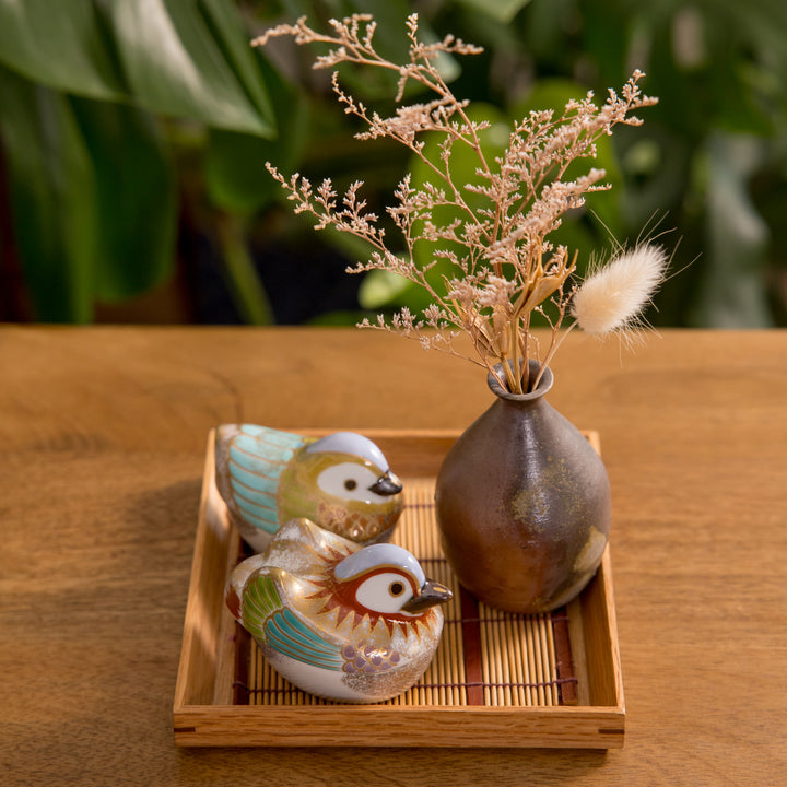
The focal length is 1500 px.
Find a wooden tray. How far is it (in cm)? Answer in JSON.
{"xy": [458, 682], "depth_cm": 56.7}
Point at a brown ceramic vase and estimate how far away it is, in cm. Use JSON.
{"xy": [523, 503], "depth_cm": 53.4}
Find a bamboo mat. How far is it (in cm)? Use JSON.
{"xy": [465, 646], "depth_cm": 58.0}
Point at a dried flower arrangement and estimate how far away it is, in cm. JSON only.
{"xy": [493, 227], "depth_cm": 51.6}
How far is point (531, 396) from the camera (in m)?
0.521
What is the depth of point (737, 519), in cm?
64.4
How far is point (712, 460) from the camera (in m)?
0.674
